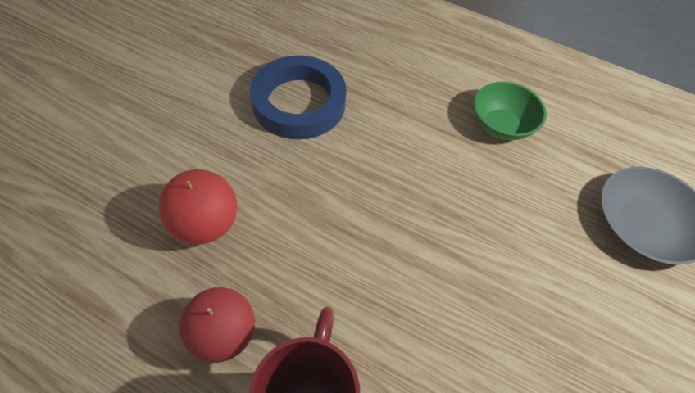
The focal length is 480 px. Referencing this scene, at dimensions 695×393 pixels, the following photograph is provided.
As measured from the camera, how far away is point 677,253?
48.4 centimetres

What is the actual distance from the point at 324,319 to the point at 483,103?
1.153 feet

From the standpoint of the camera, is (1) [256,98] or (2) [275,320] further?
(1) [256,98]

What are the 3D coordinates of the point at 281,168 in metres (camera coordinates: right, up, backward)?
(-0.072, 0.031, -0.526)

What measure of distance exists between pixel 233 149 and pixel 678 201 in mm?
485

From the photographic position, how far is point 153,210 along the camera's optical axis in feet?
1.610

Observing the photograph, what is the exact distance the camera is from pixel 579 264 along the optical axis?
0.482 m

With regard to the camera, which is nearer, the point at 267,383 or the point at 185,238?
the point at 267,383

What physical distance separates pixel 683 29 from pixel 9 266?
2.050 metres

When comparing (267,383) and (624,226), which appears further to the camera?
(624,226)

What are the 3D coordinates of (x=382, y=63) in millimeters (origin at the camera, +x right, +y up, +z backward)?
(45, 172, -619)

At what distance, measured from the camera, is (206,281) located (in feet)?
1.488

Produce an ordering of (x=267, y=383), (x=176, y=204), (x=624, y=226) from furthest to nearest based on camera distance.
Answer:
1. (x=624, y=226)
2. (x=176, y=204)
3. (x=267, y=383)

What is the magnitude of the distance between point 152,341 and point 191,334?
0.226 feet

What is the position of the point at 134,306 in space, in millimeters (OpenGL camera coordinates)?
(-195, -101, -438)

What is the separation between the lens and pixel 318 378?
40.9 cm

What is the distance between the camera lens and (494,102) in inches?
22.82

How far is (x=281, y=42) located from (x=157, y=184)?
0.253 meters

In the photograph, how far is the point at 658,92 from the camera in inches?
24.26

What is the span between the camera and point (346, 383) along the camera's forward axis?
14.08 inches

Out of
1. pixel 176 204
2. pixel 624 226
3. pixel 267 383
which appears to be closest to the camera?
pixel 267 383

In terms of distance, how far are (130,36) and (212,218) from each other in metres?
0.338

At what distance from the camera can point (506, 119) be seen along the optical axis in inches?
22.56
